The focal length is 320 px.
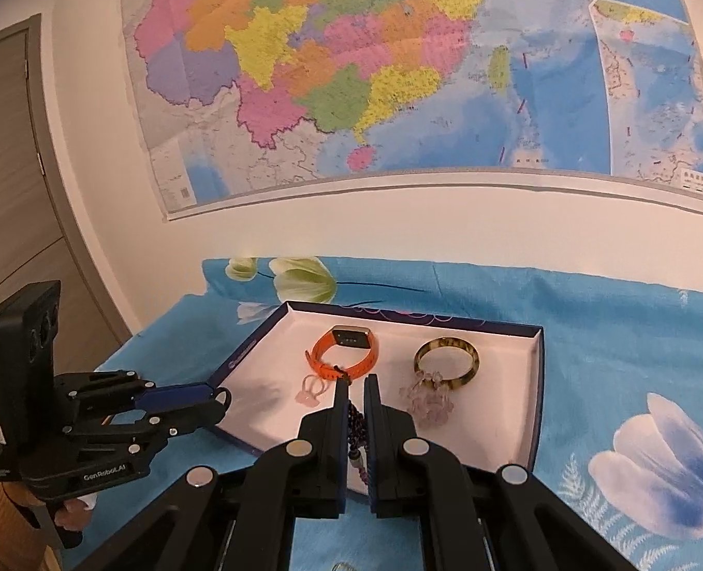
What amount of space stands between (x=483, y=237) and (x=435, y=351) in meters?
0.14

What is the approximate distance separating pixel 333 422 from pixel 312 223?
37.9 centimetres

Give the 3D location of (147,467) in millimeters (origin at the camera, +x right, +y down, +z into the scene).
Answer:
(-113, 97, 126)

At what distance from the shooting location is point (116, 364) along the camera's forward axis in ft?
1.32

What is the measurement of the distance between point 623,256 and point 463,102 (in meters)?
0.23

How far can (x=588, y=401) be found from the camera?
19.9 centimetres

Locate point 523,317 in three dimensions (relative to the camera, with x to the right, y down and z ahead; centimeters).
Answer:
(19.1, 3.3, 31.5)

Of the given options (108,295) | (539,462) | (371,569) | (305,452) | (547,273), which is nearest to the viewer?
(305,452)

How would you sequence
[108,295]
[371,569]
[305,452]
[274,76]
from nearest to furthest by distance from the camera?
[305,452]
[371,569]
[274,76]
[108,295]

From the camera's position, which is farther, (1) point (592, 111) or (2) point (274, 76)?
(2) point (274, 76)

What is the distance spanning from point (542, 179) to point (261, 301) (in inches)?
17.63

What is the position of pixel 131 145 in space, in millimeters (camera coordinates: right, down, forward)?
(-513, -341, 563)

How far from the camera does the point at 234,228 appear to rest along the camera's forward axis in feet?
1.72

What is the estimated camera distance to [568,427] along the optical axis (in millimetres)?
187

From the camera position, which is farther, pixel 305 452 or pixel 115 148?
pixel 115 148

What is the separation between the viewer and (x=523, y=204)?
288 mm

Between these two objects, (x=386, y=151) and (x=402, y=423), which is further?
(x=386, y=151)

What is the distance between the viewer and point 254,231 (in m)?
0.50

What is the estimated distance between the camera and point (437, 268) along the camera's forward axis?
36.2cm

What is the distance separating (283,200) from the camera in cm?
44.1

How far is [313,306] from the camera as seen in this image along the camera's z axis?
1.236ft

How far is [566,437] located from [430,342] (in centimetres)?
15.9

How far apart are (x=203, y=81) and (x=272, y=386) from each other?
0.46 metres
